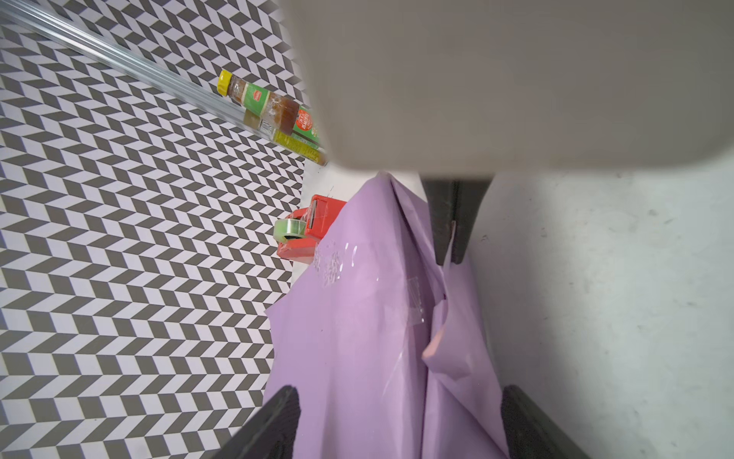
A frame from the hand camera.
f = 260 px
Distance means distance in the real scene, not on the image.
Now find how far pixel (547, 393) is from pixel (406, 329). Around 77 millimetres
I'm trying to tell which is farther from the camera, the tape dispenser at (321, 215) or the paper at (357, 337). The tape dispenser
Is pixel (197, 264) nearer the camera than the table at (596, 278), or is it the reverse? The table at (596, 278)
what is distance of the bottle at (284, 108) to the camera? Around 415 millimetres
